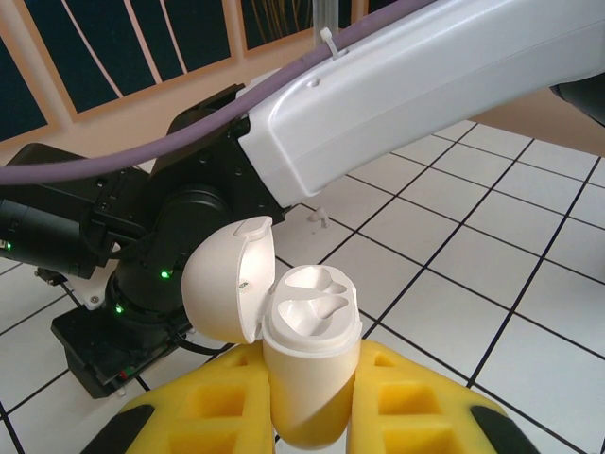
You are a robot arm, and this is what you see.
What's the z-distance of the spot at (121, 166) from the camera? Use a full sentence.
The image puts the spot at (121, 166) at a depth of 15 centimeters.
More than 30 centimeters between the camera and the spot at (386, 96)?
no
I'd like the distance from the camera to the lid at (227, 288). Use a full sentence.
The lid at (227, 288) is at a depth of 7 centimeters.
